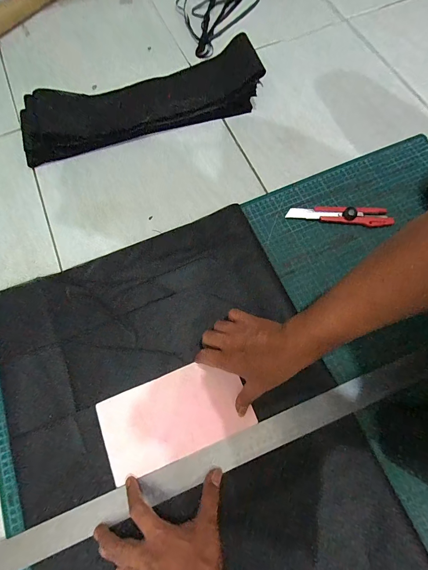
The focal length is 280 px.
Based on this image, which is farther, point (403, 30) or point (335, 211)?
point (403, 30)

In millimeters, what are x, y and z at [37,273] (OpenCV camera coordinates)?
(-306, -19, 490)

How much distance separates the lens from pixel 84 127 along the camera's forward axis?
1.851 feet

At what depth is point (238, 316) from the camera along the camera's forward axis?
15.74 inches

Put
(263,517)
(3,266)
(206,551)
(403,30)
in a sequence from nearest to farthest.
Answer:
(206,551) < (263,517) < (3,266) < (403,30)

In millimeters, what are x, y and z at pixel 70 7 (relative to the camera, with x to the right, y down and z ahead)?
(-356, -691, 703)

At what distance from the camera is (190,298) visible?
45.2 centimetres

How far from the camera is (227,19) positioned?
0.695 m

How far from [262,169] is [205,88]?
0.215 metres

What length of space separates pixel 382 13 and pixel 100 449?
3.643ft

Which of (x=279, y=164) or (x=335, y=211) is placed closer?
(x=335, y=211)

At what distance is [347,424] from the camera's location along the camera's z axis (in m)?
0.401

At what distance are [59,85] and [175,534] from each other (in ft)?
2.791

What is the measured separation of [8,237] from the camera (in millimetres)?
521

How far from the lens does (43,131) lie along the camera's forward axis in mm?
558

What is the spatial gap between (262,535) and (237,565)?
0.044 m

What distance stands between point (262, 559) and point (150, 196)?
568mm

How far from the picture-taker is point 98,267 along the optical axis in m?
0.481

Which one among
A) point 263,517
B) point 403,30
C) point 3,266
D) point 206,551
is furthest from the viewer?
point 403,30

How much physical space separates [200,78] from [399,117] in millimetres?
417

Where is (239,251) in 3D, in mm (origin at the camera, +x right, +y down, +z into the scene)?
(44, -57, 488)

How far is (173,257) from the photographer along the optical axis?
0.484m

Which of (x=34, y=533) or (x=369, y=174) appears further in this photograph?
(x=369, y=174)
